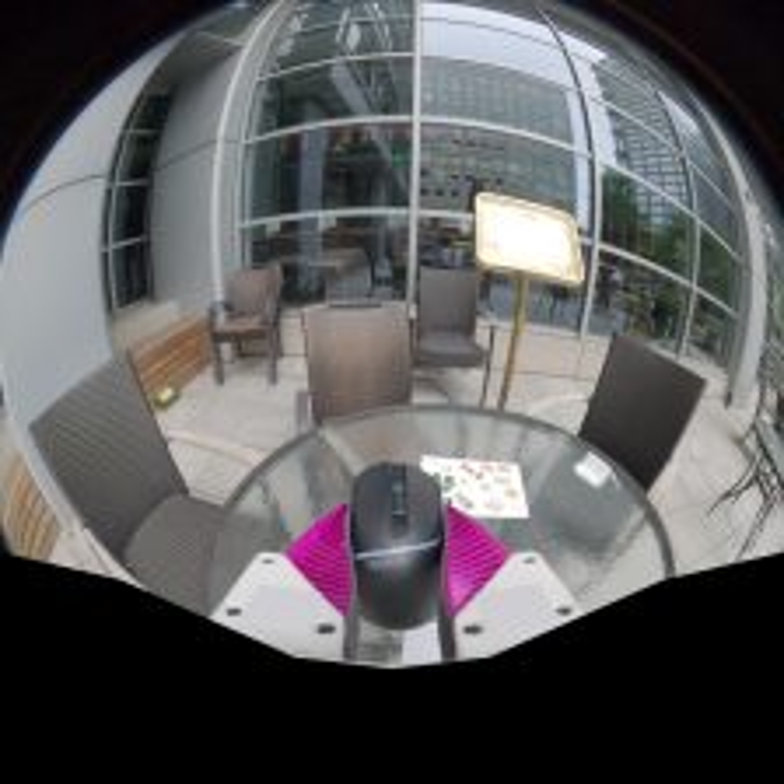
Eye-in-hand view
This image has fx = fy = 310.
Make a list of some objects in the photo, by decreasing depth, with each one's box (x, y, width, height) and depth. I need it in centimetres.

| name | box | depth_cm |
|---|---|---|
| brown wicker chair | [206, 262, 78, 123] | 264.7 |
| brown wicker chair | [413, 266, 84, 136] | 244.2 |
| wooden bench | [130, 318, 80, 88] | 233.0 |
| yellow-green object | [158, 388, 20, 22] | 212.3 |
| brown wicker chair | [298, 301, 115, 129] | 137.9 |
| gold sign stand | [476, 192, 108, 218] | 94.4 |

